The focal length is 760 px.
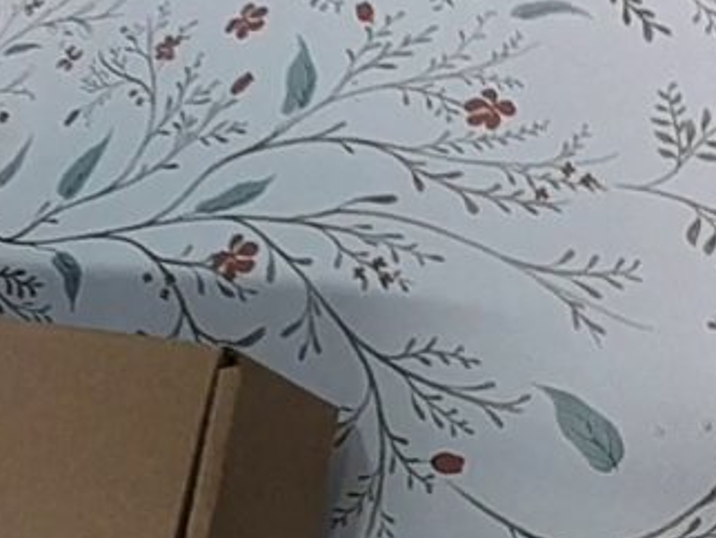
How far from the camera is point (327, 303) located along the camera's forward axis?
21.2 cm

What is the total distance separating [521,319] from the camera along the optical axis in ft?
0.621

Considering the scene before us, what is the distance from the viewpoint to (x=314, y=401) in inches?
6.76

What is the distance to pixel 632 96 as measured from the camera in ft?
0.651

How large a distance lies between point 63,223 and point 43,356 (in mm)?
118

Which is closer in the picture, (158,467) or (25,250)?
(158,467)

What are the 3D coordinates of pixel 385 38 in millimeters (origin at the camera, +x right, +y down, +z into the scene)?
(10, -75, 239)

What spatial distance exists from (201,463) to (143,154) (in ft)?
0.504

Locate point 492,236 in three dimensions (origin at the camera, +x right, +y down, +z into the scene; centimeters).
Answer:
(3.6, -0.9, 20.0)

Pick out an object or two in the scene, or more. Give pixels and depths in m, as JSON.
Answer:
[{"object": "paper box", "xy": [3, 490], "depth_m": 0.155}]

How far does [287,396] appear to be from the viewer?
16.0cm

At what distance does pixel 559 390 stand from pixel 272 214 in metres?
0.102

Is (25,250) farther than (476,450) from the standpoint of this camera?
Yes

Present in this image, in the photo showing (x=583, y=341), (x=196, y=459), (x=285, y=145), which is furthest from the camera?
(x=285, y=145)

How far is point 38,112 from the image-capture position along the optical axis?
303 mm

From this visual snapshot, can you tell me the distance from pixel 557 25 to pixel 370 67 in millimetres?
61

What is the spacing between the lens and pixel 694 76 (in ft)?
0.633

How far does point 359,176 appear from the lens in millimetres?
224
